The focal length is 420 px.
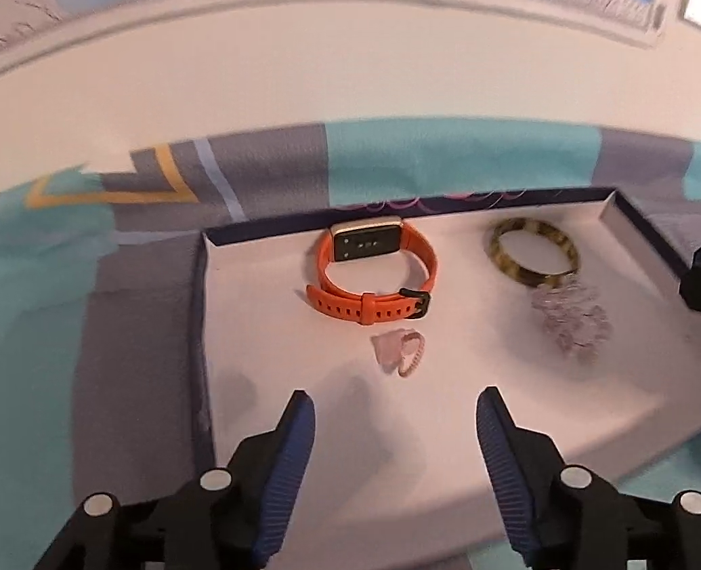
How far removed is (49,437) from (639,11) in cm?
53.0

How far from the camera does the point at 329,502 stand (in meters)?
0.152

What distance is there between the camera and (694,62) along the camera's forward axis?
283mm

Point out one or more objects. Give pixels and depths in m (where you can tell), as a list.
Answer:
- pale purple crystal bracelet (570, 324)
- tortoiseshell bangle (534, 261)
- orange watch (374, 280): 0.236 m

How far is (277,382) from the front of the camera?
7.51 inches

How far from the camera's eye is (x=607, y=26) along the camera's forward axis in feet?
0.847

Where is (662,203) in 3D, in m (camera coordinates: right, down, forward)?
(0.303, -0.083, 0.320)

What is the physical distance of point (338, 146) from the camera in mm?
286

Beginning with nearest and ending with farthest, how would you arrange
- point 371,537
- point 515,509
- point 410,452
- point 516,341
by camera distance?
1. point 515,509
2. point 371,537
3. point 410,452
4. point 516,341

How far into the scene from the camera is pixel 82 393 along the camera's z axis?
0.181 meters

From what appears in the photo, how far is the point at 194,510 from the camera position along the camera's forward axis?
0.068 metres

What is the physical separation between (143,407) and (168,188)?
0.164 m

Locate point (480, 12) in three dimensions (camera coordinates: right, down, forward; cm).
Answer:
(8.9, -20.1, 24.7)

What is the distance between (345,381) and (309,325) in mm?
38

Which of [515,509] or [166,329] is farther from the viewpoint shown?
[166,329]

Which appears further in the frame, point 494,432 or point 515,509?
point 494,432

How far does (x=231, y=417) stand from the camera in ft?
0.582

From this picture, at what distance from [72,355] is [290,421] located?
0.174 metres
